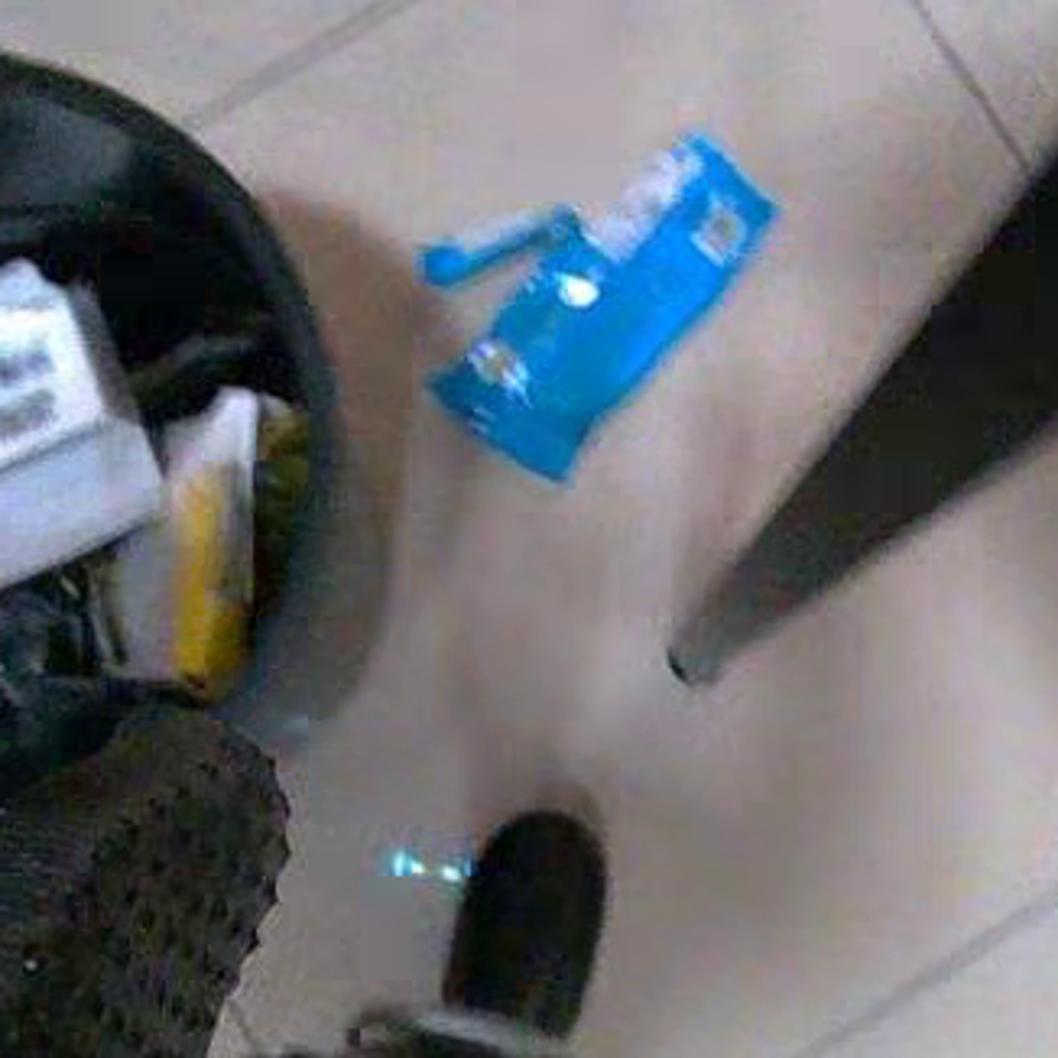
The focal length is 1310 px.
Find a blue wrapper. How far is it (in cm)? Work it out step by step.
Pixel: (595, 296)
Endpoints: (453, 413), (699, 133)
Size in the image = sqrt((699 - 453)^2 + (413 - 133)^2) = 373 px
Physical size: about 18.1 cm
Depth = focal length * physical size / size in the image = 1310 * 18.1 / 373 = 63.6 cm
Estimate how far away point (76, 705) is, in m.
0.50
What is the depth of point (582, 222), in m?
0.63
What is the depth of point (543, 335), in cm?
62.1
